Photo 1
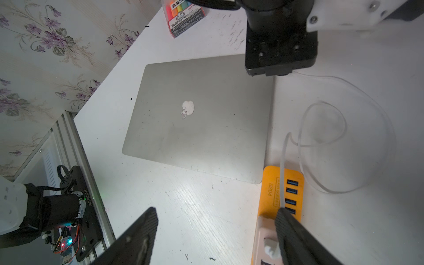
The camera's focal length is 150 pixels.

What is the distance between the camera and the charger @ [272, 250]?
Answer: 13.6 cm.
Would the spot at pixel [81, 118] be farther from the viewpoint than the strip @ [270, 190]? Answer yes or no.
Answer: Yes.
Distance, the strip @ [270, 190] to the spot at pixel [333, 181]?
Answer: 8.9 cm.
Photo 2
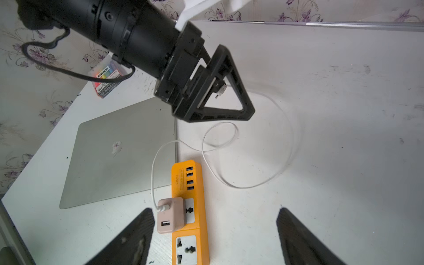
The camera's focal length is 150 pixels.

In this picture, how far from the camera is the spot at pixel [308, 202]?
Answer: 23.9 cm.
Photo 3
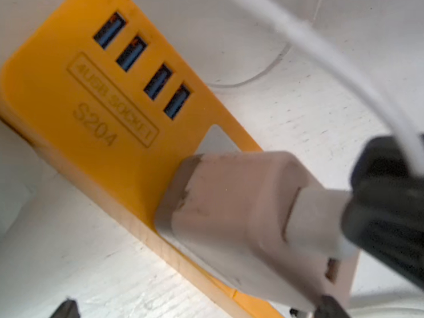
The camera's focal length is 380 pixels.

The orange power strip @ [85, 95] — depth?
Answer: 10.4 cm.
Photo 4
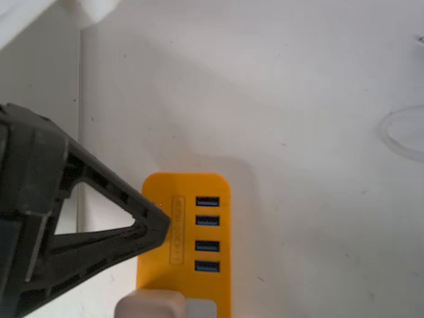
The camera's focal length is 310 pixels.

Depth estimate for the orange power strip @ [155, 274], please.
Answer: 15.9 cm.
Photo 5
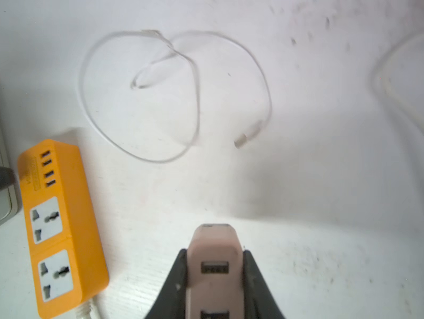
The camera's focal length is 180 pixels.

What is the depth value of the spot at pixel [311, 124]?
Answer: 19.8 cm.
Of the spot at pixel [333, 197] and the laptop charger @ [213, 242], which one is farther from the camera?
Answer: The spot at pixel [333, 197].
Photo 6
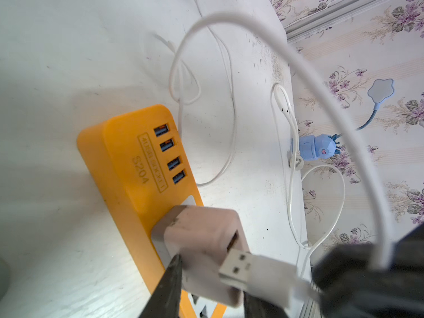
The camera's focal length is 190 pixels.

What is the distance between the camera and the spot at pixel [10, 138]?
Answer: 8.6 cm.
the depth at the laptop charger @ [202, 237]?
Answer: 8.6 cm.
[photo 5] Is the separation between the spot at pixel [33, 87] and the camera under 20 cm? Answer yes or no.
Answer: No.
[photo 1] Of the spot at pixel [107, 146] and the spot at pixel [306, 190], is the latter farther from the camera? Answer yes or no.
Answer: No.
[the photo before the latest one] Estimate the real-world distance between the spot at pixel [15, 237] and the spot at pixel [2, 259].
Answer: 2.7 cm.
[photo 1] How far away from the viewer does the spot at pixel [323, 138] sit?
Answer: 21.9 cm.
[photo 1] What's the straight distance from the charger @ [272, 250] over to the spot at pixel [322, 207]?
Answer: 11.4 cm.
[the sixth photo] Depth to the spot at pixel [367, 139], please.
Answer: 55.6 cm.
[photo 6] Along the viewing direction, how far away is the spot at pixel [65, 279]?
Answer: 9.9 cm.
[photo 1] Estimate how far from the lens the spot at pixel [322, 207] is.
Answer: 20.0 cm.
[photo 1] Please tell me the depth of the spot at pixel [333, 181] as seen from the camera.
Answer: 20.3 cm.
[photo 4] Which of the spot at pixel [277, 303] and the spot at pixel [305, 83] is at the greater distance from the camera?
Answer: The spot at pixel [305, 83].
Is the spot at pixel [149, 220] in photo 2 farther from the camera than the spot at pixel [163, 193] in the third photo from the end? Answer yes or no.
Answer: No.
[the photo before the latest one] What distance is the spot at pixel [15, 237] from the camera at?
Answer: 22.0 cm.
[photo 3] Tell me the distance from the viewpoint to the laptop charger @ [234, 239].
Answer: 8.8 cm.
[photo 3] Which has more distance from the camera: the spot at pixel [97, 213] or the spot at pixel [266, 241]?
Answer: The spot at pixel [97, 213].
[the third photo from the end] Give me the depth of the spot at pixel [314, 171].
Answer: 22.1 cm.
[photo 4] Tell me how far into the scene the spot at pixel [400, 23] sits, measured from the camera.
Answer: 25.9 cm.
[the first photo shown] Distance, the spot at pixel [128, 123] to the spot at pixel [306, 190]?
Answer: 38.8 cm.
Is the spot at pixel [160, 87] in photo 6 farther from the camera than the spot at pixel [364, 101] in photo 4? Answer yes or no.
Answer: No.
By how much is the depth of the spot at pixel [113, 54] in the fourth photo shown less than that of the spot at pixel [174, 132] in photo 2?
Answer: 10.9 cm.
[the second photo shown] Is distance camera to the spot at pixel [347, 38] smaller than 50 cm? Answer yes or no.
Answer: Yes.
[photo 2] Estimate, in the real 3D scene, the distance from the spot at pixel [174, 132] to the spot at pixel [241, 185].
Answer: 18.3 cm.
